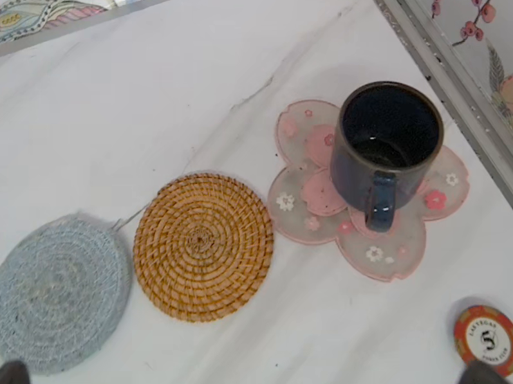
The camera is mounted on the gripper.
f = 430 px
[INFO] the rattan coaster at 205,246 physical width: 11 centimetres
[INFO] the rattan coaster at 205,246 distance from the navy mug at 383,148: 15 centimetres
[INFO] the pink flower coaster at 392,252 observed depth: 31 centimetres
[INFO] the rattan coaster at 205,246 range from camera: 33 centimetres
